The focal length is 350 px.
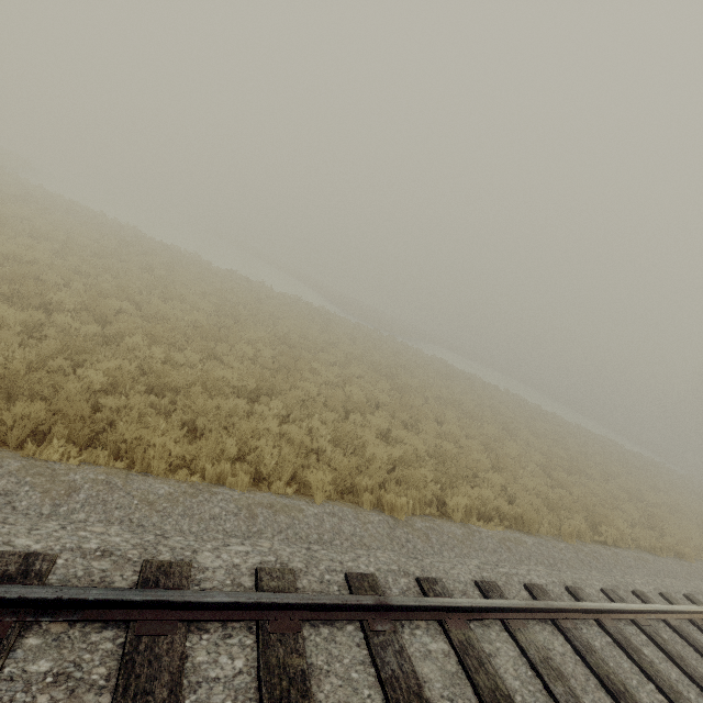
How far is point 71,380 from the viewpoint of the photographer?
6016 mm

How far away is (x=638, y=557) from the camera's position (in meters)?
9.09

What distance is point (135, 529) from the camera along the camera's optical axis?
3627mm

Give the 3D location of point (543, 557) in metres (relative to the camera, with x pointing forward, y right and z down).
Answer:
(6.91, 3.77, 4.05)

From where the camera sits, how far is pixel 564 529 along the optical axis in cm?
848

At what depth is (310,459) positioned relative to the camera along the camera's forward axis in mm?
7059

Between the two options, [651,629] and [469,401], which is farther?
[469,401]

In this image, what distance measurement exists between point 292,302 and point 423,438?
53.8 ft

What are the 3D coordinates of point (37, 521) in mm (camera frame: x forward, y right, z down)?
(3287, -2933, 1587)

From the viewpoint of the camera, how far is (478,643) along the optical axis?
13.2 feet

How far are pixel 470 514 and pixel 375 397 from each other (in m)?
5.42

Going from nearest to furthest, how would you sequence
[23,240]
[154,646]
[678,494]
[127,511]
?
[154,646] → [127,511] → [23,240] → [678,494]

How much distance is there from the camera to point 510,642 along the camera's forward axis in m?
4.32

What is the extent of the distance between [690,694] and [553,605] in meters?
2.20

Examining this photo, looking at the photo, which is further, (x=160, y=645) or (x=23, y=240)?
(x=23, y=240)

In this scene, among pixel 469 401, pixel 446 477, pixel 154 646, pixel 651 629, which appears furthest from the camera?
pixel 469 401

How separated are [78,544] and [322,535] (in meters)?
2.75

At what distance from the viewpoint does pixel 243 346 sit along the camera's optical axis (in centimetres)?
1066

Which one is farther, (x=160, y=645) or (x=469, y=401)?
(x=469, y=401)

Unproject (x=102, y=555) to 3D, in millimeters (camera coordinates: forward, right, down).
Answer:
(3160, -2237, 1832)

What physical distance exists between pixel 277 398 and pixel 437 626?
6.30 m

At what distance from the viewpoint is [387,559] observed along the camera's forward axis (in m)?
4.76
